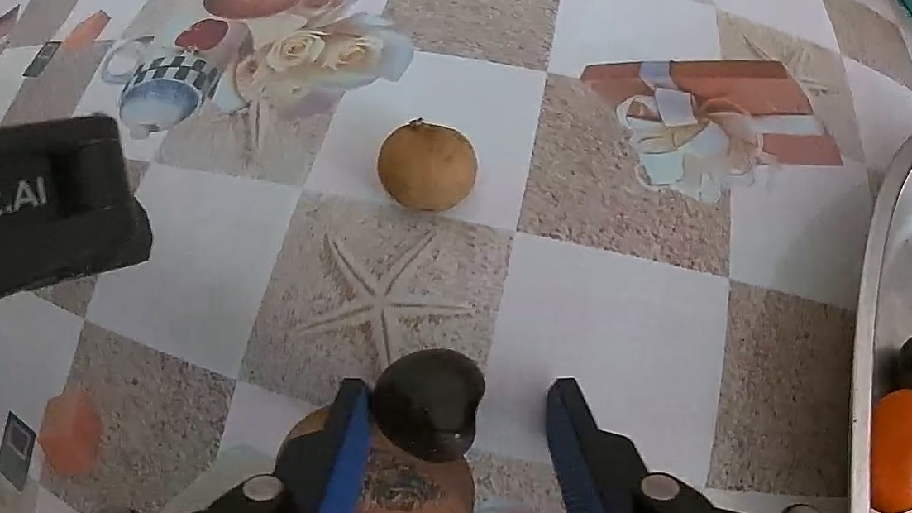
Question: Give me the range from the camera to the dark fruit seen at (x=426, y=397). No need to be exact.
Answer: It's roughly 4 inches from the lens.

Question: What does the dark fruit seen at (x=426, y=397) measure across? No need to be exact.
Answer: Looks like 1 inch.

